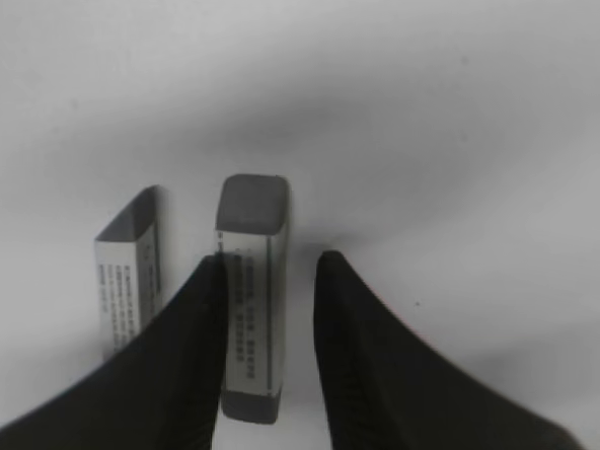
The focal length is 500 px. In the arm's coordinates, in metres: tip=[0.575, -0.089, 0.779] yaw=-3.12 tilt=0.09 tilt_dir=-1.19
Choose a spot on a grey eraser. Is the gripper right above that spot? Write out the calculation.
Grey eraser: pixel (252, 299)
Where the gripper would land: (272, 292)
Gap right in the picture ≈ -0.005 m
Gap up in the picture ≈ -0.001 m
Picture right, in the arm's axes = (cos(yaw), sin(yaw)) = (cos(-3.12), sin(-3.12)) = (-1.000, -0.022)
Picture up, in the arm's axes = (-sin(yaw), cos(yaw)) = (0.022, -1.000)
Move = gap right × picture right + gap up × picture up = -0.005 × (-1.000, -0.022) + (-0.001) × (0.022, -1.000) = (0.005, 0.001) m
New position = tip + move = (0.575, -0.089) + (0.005, 0.001) = (0.580, -0.088) m
Distance to move = √(0.005² + 0.001²) = 0.005 m
Lined up (within 0.02 m)? 0.005 < 0.02, so yes
